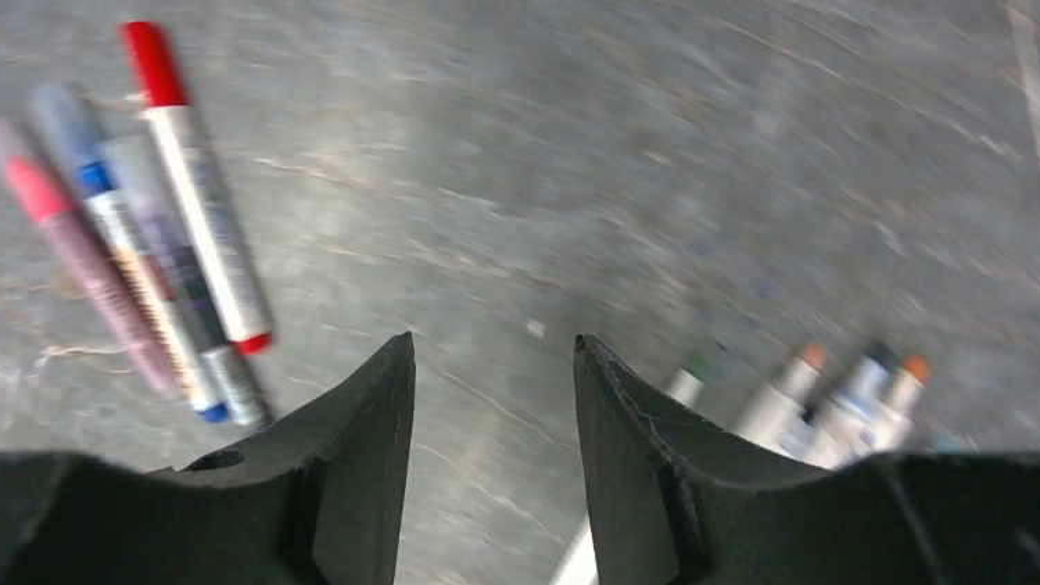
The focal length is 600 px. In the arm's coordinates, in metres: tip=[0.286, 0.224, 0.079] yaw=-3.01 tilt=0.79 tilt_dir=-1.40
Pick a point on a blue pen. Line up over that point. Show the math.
Blue pen: at (65, 118)
Spot straight below the gripper: (504, 305)
Gap right in the image ≈ -0.162 m
Gap up in the image ≈ 0.068 m
Image right, in the arm's axes = (cos(yaw), sin(yaw)) = (cos(-3.01), sin(-3.01)) = (-0.991, -0.131)
Image up, in the arm's axes = (-sin(yaw), cos(yaw)) = (0.131, -0.991)
Move = gap right * image right + gap up * image up = -0.162 * (-0.991, -0.131) + 0.068 * (0.131, -0.991) = (0.169, -0.046) m
Target = tip + move = (0.286, 0.224) + (0.169, -0.046) = (0.455, 0.178) m
Distance to move = sqrt(0.169^2 + (-0.046)^2) = 0.175 m
Lined up to begin with (within 0.02 m)? 0.175 >= 0.02, so no
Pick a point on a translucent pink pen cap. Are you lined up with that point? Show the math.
Translucent pink pen cap: at (45, 200)
Spot straight below the gripper: (504, 305)
Gap right in the image ≈ -0.166 m
Gap up in the image ≈ 0.038 m
Image right, in the arm's axes = (cos(yaw), sin(yaw)) = (cos(-3.01), sin(-3.01)) = (-0.991, -0.131)
Image up, in the arm's axes = (-sin(yaw), cos(yaw)) = (0.131, -0.991)
Move = gap right * image right + gap up * image up = -0.166 * (-0.991, -0.131) + 0.038 * (0.131, -0.991) = (0.169, -0.016) m
Target = tip + move = (0.286, 0.224) + (0.169, -0.016) = (0.455, 0.208) m
Distance to move = sqrt(0.169^2 + (-0.016)^2) = 0.170 m
Lined up (within 0.02 m)? 0.170 >= 0.02, so no
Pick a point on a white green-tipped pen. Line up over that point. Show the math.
White green-tipped pen: at (576, 578)
Spot straight below the gripper: (504, 305)
Gap right in the image ≈ 0.028 m
Gap up in the image ≈ -0.107 m
Image right, in the arm's axes = (cos(yaw), sin(yaw)) = (cos(-3.01), sin(-3.01)) = (-0.991, -0.131)
Image up, in the arm's axes = (-sin(yaw), cos(yaw)) = (0.131, -0.991)
Move = gap right * image right + gap up * image up = 0.028 * (-0.991, -0.131) + (-0.107) * (0.131, -0.991) = (-0.042, 0.102) m
Target = tip + move = (0.286, 0.224) + (-0.042, 0.102) = (0.244, 0.326) m
Distance to move = sqrt((-0.042)^2 + 0.102^2) = 0.110 m
Lined up to begin with (within 0.02 m)? 0.110 >= 0.02, so no
